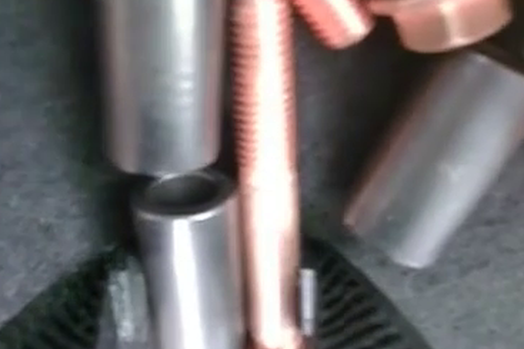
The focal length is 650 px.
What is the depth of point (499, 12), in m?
0.093
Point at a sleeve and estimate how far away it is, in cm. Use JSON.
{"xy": [194, 272], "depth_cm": 10.5}
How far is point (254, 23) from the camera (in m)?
0.096
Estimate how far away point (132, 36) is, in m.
0.090
